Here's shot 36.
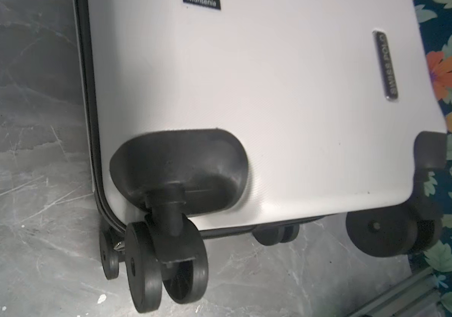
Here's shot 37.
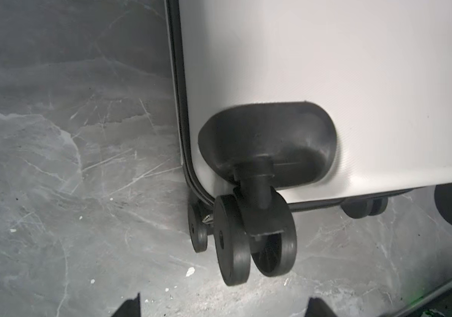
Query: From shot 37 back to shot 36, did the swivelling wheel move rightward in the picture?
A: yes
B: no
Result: B
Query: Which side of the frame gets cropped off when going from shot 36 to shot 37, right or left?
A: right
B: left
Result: A
